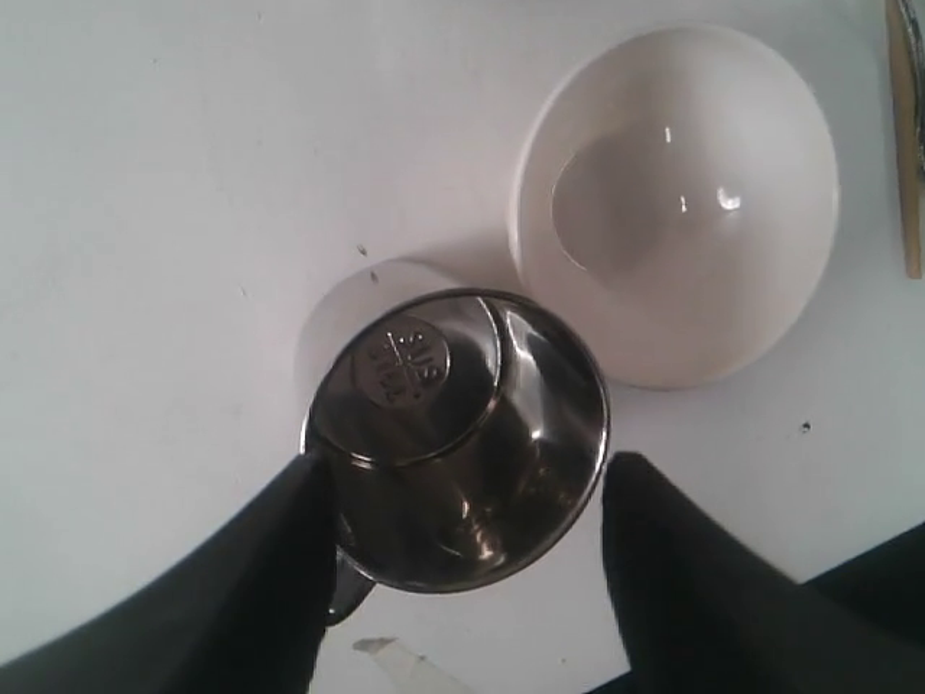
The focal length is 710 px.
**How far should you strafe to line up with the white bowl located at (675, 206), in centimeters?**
My estimate is 8.0 centimeters to the right.

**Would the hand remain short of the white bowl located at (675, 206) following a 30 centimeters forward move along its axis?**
No

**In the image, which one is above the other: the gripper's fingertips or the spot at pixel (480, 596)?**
The gripper's fingertips appear above the spot at pixel (480, 596) in the image.

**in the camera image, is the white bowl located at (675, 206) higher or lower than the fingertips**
The white bowl located at (675, 206) is higher in the camera image.

